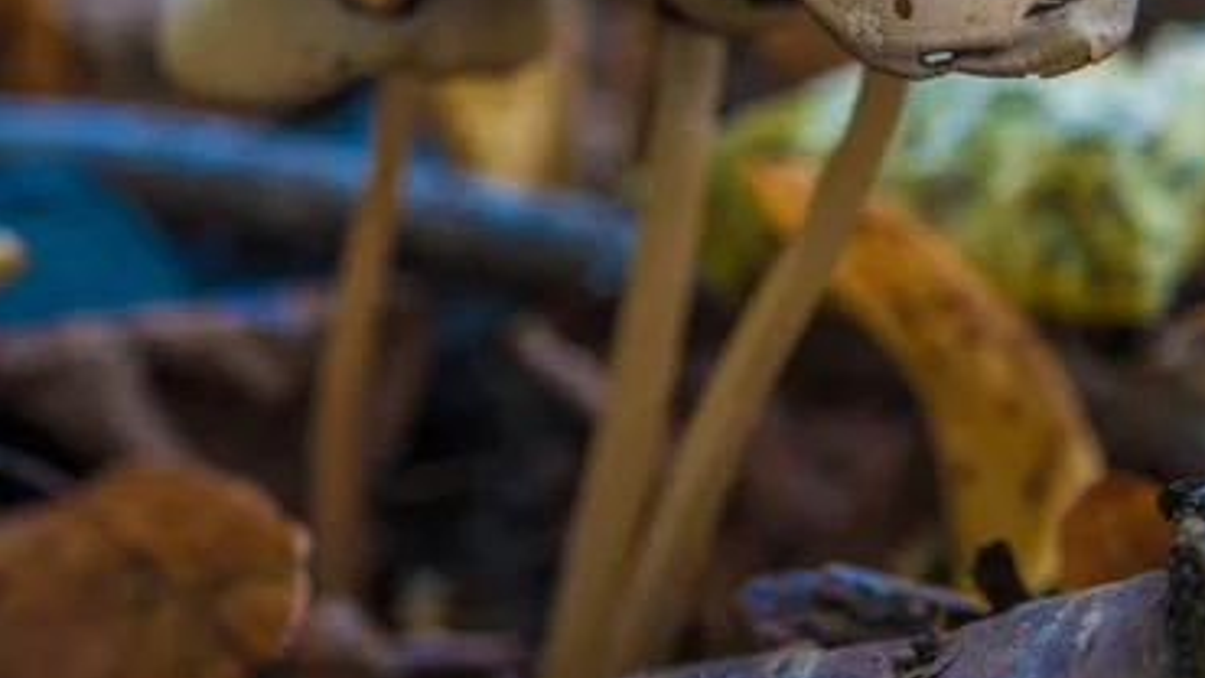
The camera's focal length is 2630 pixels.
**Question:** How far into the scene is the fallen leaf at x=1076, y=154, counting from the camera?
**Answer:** 20.8 cm

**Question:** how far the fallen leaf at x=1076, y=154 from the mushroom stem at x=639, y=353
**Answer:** 4.5 cm

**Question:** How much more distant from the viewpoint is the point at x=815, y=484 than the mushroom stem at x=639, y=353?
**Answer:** 3.7 cm

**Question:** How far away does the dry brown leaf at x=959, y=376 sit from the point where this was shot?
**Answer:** 19.1 cm

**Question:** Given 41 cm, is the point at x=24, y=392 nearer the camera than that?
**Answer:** yes

